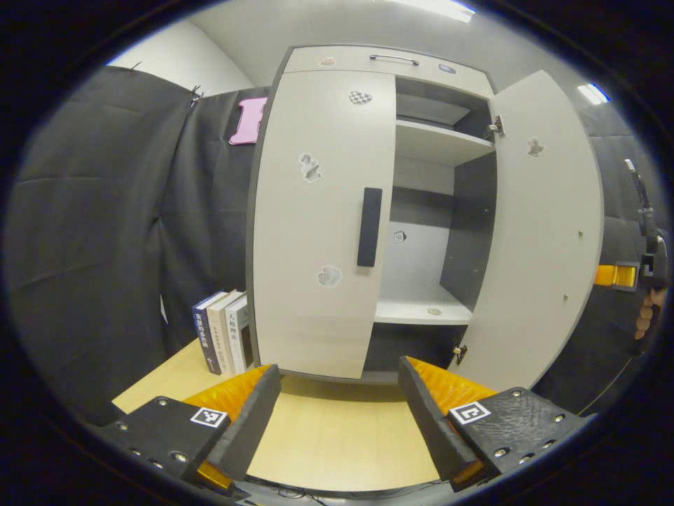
How do the surface at (314, 110) and the surface at (291, 406) compare, which is closer to the camera? Tell me briefly.
Answer: I'd say the surface at (314, 110).
Estimate the distance from the camera to the surface at (449, 317). (in cm) No need to be exact. Tell me briefly.
Answer: Maybe 46 cm.
What distance is the surface at (302, 190) from the camera at? (in cm) No need to be exact. Tell me briefly.
Answer: Estimated at 41 cm.
So how far away from us is the surface at (484, 355) in this picture? (in cm) No need to be exact. Tell me briefly.
Answer: 35 cm from the camera.
How much distance separates the camera from the surface at (419, 322)? (in cm) No need to be exact. Tell me briefly.
Answer: I'd say 45 cm.
How far would I have to move to get from the surface at (291, 406) to the surface at (314, 110) in a straight line? (in cm) No need to be exact. Tell me briefly.
Answer: 83 cm
Estimate the distance that separates the surface at (419, 322) and the surface at (484, 355). (in cm) No need to be exact. Tell me briefly.
Answer: I'd say 18 cm.
How far into the scene is the surface at (467, 206), counting from the camera? (in cm) No need to be exact. Tell me briefly.
Answer: Maybe 55 cm.
